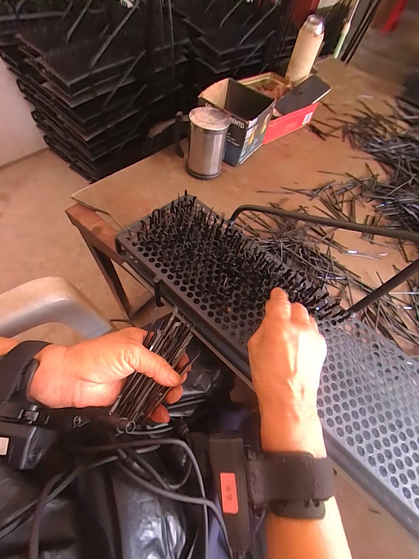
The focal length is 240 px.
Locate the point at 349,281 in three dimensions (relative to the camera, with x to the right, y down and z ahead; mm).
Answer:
(256, 4, 439)

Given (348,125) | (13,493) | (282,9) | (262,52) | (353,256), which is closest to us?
(13,493)

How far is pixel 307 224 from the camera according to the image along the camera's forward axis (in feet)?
1.650

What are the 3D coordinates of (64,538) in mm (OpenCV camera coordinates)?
(-103, 183, 170)

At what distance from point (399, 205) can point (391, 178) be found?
10.5 cm

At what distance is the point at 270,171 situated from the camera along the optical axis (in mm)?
577

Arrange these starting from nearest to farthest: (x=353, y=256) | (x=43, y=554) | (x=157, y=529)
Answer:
(x=43, y=554), (x=157, y=529), (x=353, y=256)

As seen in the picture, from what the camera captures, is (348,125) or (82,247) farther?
(82,247)

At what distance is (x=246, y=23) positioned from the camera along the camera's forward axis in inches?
42.47

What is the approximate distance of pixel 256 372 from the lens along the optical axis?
203 millimetres

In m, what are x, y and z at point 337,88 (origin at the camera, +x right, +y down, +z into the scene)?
(0.444, -0.662, 0.831)

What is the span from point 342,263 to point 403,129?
1.988 ft

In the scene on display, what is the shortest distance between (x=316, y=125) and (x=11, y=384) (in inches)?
35.35

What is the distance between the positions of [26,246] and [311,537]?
1312mm

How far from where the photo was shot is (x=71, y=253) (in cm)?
109.2

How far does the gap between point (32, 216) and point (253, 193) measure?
107.5cm

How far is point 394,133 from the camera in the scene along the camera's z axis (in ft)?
2.350

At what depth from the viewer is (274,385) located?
19.5 cm

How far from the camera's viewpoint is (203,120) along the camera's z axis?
47.8 centimetres

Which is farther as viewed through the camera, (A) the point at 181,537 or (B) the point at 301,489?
(A) the point at 181,537

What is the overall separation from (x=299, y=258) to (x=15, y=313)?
425 millimetres

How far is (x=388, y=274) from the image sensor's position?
474 millimetres

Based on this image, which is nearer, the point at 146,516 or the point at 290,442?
the point at 290,442
